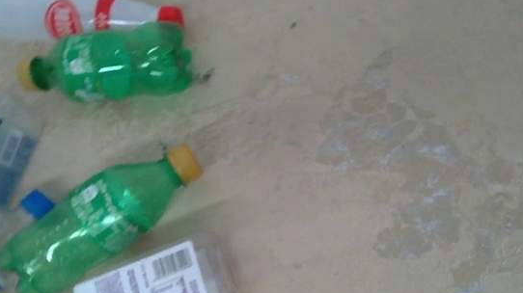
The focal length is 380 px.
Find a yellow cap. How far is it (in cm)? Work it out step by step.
Pixel: (181, 157)
Edges: (174, 147), (195, 180)
Span in pixels = √((195 - 174)² + (180 - 147)²) = 39 px
Real span ≈ 2.9 cm
Distance from the camera = focal length · real span / span in pixels = 380 · 2.9 / 39 = 28.3 cm
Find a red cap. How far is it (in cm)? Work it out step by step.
Pixel: (168, 13)
Edges: (158, 11), (182, 17)
Span in pixels = √((182 - 158)² + (17 - 11)²) = 25 px
Real span ≈ 2.3 cm
Distance from the camera = focal length · real span / span in pixels = 380 · 2.3 / 25 = 35.0 cm
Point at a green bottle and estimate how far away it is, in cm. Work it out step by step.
Pixel: (104, 215)
Edges: (19, 274), (193, 154)
Span in pixels = √((193 - 19)² + (274 - 154)²) = 211 px
Real span ≈ 14.9 cm
Distance from the camera = focal length · real span / span in pixels = 380 · 14.9 / 211 = 26.8 cm
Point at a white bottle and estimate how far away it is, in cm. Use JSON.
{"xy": [12, 10], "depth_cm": 36.7}
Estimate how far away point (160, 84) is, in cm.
32.2
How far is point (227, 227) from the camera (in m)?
0.301
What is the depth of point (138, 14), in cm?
35.0
